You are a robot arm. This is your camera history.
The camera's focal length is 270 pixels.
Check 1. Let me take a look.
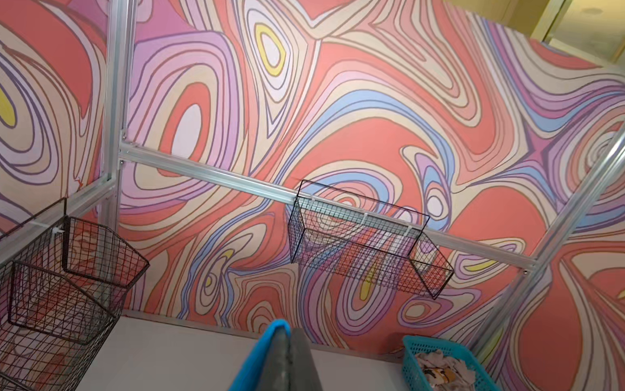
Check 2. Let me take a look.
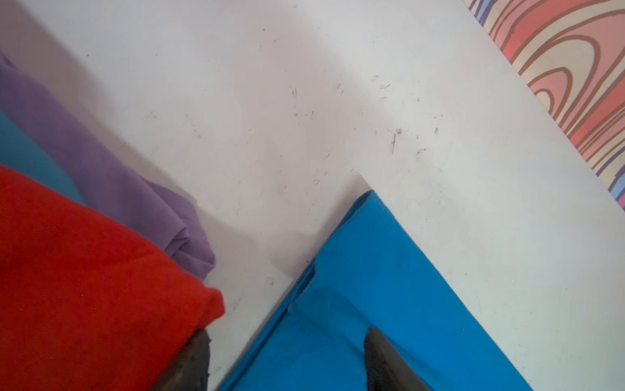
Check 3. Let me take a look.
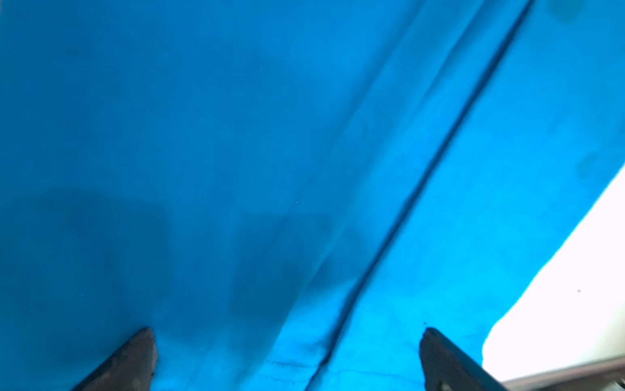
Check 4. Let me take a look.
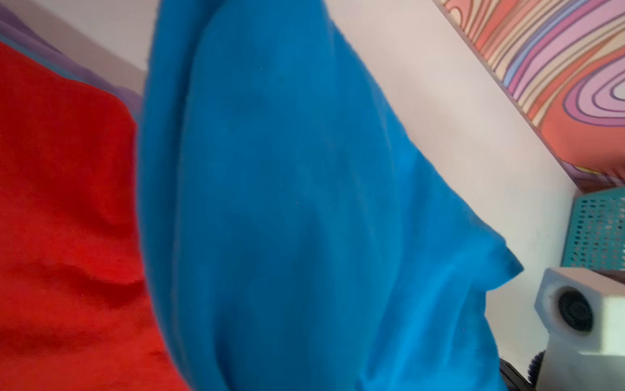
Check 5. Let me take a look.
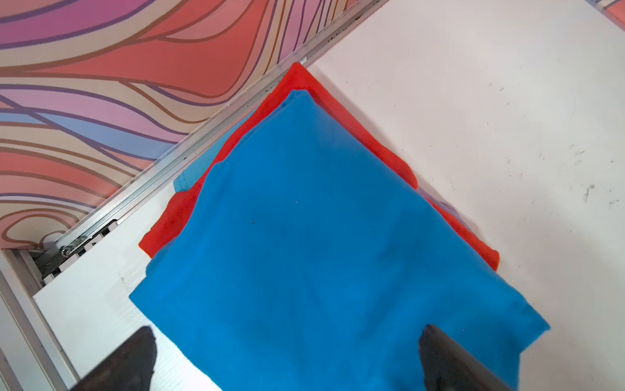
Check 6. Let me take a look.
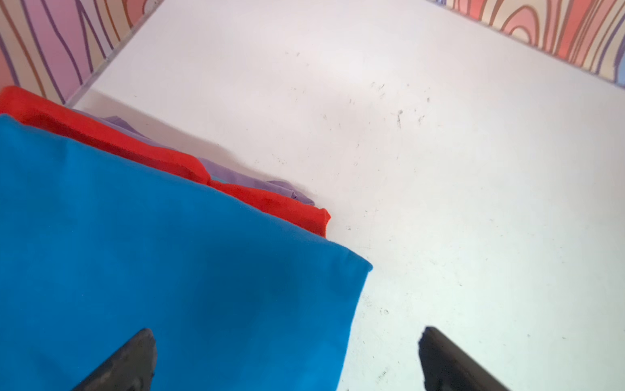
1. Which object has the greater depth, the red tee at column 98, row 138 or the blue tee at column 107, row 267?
The red tee
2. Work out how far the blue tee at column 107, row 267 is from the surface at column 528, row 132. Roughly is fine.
45 centimeters
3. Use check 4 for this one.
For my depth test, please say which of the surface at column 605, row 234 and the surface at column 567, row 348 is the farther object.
The surface at column 605, row 234
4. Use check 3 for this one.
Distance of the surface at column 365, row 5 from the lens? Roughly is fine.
8 centimeters
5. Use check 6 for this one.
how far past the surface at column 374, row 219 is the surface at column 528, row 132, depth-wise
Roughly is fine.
8 centimeters
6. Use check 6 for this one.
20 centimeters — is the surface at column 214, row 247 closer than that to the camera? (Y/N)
Y
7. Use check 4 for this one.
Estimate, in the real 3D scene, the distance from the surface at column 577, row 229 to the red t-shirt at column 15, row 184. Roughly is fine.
83 centimeters
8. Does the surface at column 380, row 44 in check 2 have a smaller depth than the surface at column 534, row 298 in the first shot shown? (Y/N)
Y
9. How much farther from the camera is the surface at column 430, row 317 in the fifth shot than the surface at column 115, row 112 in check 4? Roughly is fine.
3 centimeters
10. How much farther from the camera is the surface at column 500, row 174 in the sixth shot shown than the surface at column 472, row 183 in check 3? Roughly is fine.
21 centimeters
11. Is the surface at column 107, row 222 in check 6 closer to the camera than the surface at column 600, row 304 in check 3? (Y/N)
Y
